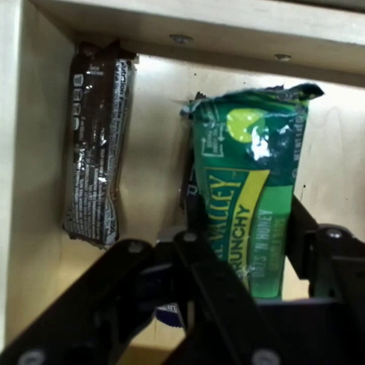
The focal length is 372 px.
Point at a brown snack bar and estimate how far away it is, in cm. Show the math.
Location: (94, 147)
Opposite edges: (85, 240), (106, 46)
Size in pixels = sqrt((106 - 85)**2 + (240 - 46)**2) = 195 px
True size ~ 12.2 cm
Depth = focal length * true size / size in pixels = 372 * 12.2 / 195 = 23.3 cm
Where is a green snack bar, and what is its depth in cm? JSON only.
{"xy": [246, 152], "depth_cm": 13.7}
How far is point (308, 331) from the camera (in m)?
0.086
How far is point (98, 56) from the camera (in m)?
0.223
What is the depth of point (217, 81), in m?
0.243
